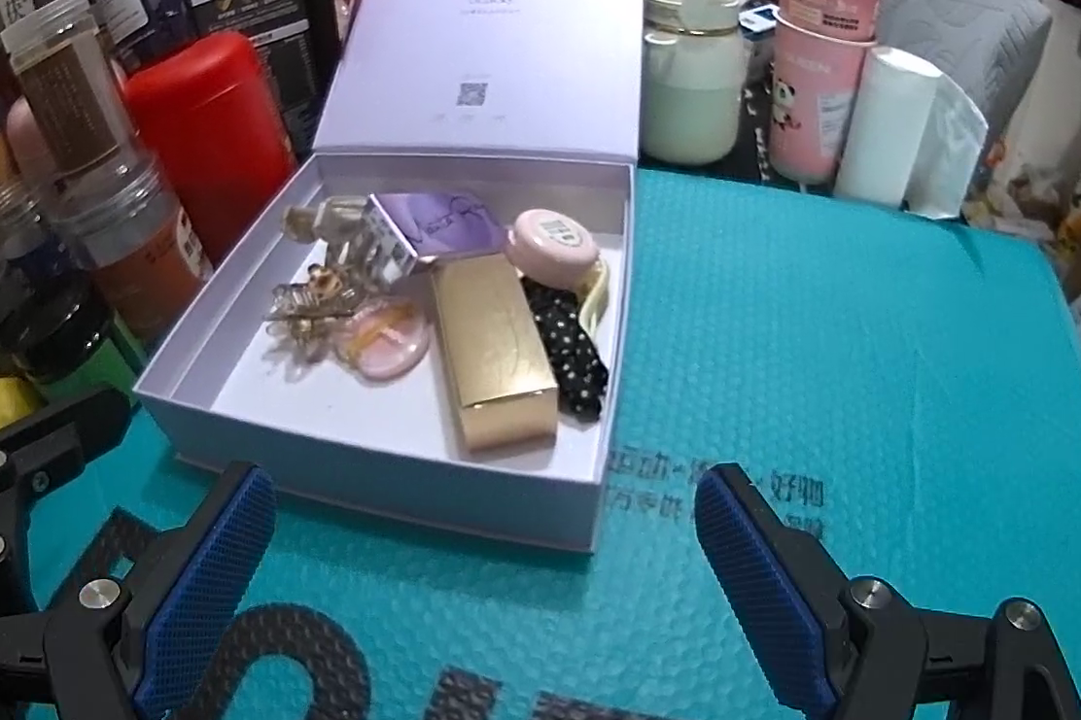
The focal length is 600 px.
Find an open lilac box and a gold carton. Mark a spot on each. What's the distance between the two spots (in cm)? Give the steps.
Open lilac box: pixel (401, 493), depth ≈ 24.0 cm
Gold carton: pixel (494, 357), depth ≈ 27.2 cm
Gap across the image ≈ 6.7 cm
Depth gap = 27.2 − 24.0 = 3.2 cm
Total distance = √(gap across the image² + depth gap²) = √(6.7² + 3.2²) = 7.4 cm
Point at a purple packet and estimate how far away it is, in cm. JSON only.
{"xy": [445, 221], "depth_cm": 34.7}
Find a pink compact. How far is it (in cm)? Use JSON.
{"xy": [554, 240], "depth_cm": 31.3}
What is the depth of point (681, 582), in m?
0.223
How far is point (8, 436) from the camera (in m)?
0.102
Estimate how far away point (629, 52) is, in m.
0.372
